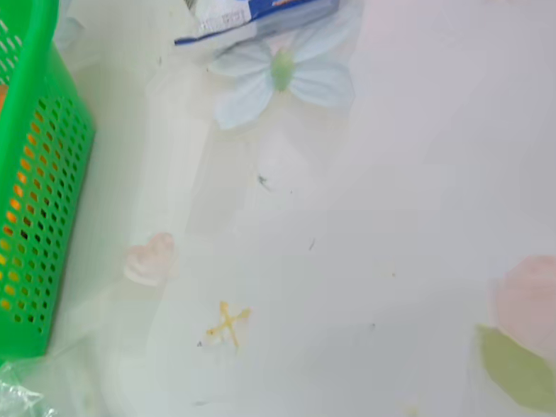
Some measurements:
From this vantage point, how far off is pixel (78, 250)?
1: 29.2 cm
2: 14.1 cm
1
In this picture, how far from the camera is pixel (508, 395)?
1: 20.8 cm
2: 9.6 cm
1
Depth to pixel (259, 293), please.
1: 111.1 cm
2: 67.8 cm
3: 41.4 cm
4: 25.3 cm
4
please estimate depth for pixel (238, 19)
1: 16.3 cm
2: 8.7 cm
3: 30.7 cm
3
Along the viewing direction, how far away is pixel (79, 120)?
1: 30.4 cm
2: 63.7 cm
1
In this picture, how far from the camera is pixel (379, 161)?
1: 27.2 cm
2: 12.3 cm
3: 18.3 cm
1
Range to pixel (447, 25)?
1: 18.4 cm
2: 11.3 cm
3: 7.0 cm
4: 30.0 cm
4
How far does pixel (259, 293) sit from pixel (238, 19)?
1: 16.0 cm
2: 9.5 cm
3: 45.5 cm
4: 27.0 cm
1
